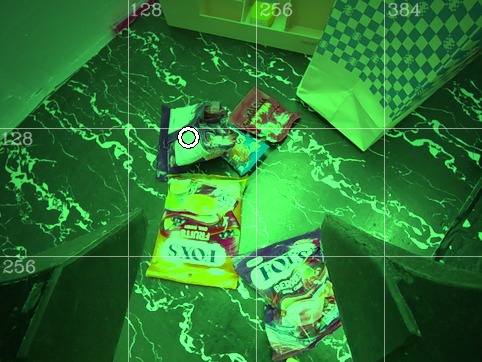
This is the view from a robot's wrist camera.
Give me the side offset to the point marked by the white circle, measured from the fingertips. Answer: I'd say 6.9cm left.
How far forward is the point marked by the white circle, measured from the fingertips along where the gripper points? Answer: About 25.0cm along the axis.
